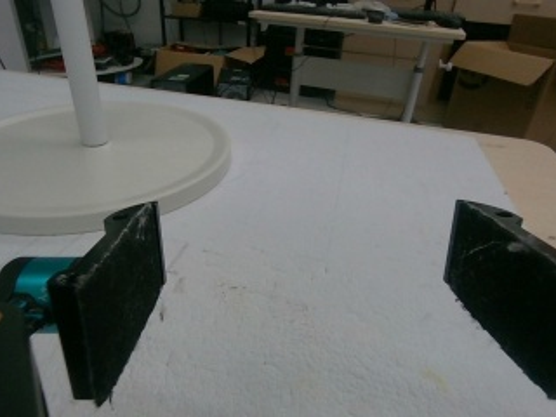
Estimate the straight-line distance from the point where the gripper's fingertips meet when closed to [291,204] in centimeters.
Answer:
13.8

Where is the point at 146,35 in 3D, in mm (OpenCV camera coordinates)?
(-1173, -1547, 3322)

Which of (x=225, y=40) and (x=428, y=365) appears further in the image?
(x=225, y=40)

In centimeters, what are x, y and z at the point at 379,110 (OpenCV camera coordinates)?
(66.9, -64.8, 251.1)

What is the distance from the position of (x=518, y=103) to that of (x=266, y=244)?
2.143 m

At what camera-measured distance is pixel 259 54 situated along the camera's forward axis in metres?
2.702

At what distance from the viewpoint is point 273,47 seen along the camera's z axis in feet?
9.131

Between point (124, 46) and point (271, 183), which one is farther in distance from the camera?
point (124, 46)

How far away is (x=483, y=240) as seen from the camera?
0.090 metres

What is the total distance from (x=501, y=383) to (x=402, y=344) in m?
0.038

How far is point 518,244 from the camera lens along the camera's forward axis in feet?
0.258

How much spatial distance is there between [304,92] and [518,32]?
1350 mm

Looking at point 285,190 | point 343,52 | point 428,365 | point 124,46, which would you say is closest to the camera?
point 428,365

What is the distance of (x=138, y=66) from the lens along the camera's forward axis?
10.225 feet

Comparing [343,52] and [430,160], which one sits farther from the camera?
[343,52]

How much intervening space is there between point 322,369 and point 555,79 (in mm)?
2140

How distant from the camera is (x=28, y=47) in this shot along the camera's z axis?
2.480 metres

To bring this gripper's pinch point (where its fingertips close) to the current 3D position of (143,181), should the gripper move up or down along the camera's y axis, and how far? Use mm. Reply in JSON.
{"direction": "up", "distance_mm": 23}

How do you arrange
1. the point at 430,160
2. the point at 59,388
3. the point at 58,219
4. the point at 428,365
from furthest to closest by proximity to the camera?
1. the point at 430,160
2. the point at 58,219
3. the point at 428,365
4. the point at 59,388

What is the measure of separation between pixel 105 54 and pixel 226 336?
3.129 meters

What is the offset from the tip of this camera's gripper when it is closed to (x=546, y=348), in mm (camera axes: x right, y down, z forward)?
(44, 20, -42)

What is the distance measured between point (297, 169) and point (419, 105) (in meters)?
2.498

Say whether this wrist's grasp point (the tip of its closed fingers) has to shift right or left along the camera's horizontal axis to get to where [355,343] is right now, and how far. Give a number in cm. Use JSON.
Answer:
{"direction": "right", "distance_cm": 2.7}

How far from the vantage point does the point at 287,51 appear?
109.24 inches

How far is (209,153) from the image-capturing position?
0.279 metres

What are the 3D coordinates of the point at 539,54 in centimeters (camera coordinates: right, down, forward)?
(131.6, -77.5, 192.9)

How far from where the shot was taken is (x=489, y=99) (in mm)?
2043
